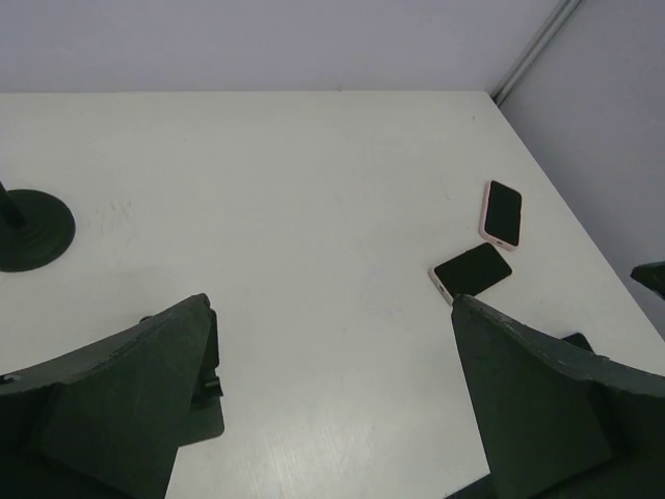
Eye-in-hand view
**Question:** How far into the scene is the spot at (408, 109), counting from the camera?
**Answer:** Its depth is about 0.842 meters.

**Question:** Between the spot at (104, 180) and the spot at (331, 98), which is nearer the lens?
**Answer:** The spot at (104, 180), it seems.

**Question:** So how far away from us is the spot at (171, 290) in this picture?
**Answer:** Its depth is about 0.509 meters.

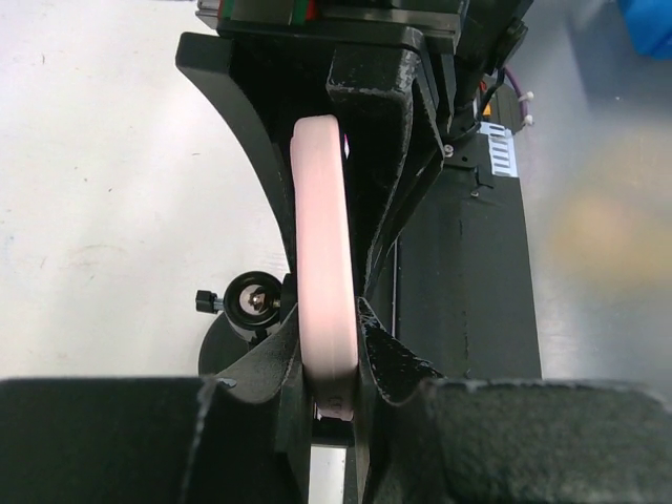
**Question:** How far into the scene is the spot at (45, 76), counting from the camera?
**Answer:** Its depth is about 0.415 meters.

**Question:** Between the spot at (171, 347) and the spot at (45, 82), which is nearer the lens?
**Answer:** The spot at (171, 347), it seems.

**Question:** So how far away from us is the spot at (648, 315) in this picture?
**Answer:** Its depth is about 0.397 meters.

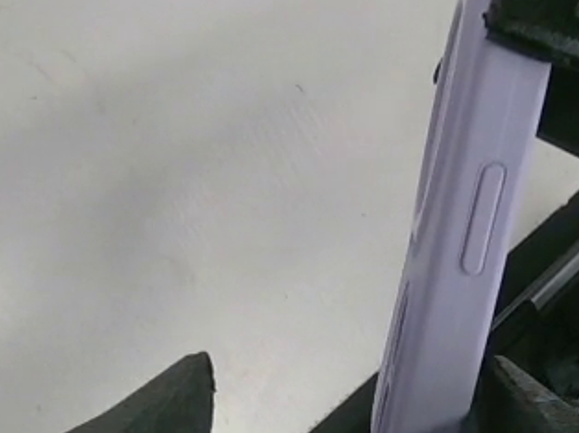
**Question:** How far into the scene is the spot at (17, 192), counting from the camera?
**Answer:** Its depth is about 0.351 meters.

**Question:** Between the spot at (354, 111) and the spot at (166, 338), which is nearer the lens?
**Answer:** The spot at (166, 338), it seems.

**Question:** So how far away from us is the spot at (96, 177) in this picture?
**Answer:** Its depth is about 0.371 meters.

